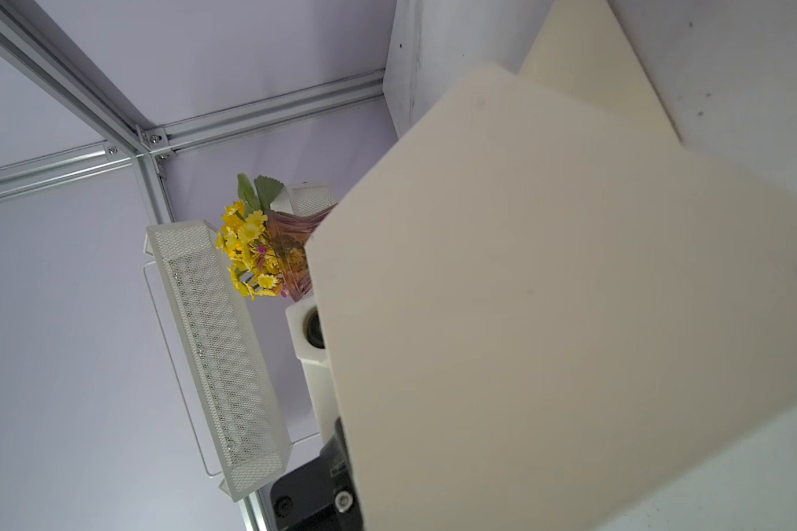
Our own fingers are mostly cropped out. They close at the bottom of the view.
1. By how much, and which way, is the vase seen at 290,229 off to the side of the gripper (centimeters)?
left: 10.6
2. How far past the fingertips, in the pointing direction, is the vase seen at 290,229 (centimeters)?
32.7
